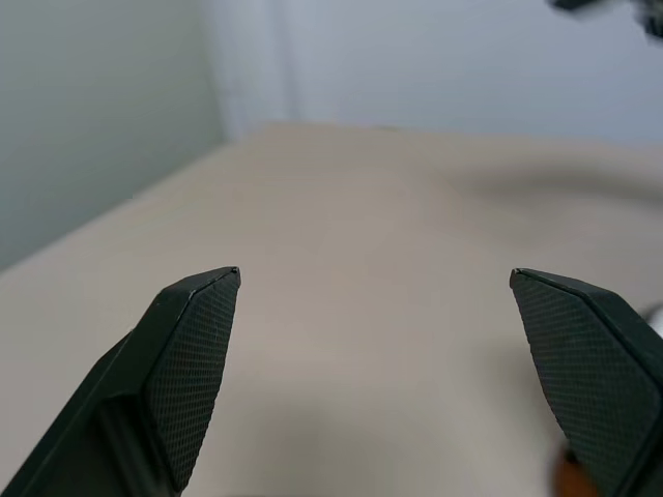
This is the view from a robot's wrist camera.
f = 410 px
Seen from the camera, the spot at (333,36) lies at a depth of 85 centimeters.
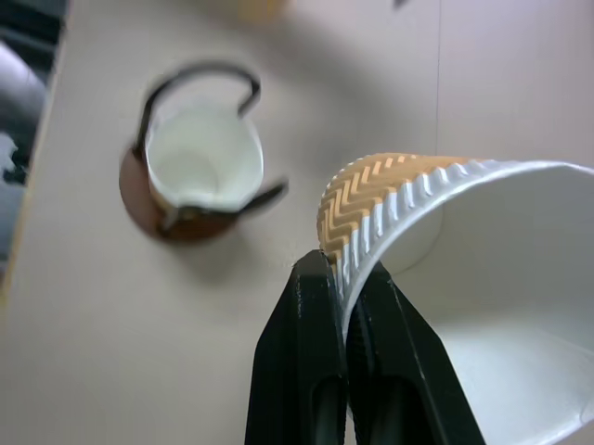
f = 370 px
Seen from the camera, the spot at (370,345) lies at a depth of 6 centimeters.
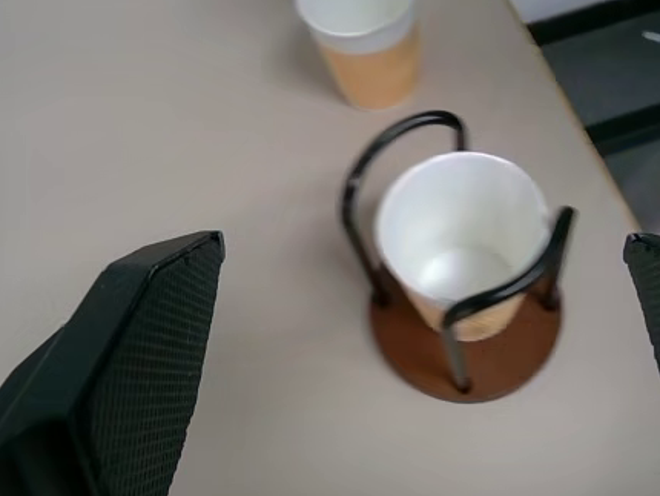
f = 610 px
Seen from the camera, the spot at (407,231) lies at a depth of 28 centimeters.
